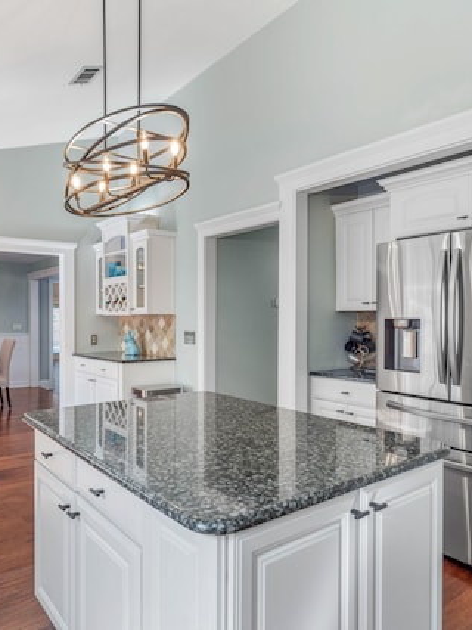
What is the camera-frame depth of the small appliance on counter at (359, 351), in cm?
364.6
